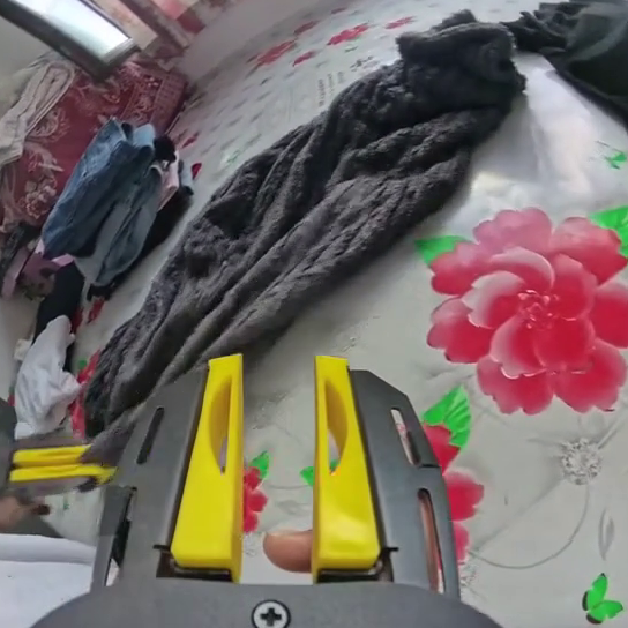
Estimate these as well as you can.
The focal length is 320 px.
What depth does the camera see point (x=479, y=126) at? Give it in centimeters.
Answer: About 42.0 cm
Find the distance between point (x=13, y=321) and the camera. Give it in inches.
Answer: About 43.8 in
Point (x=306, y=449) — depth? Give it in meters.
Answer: About 0.340 m
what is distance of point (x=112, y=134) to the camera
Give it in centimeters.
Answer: About 69.9 cm
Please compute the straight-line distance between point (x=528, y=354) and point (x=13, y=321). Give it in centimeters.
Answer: About 181.3 cm
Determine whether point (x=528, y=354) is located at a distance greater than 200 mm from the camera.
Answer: Yes
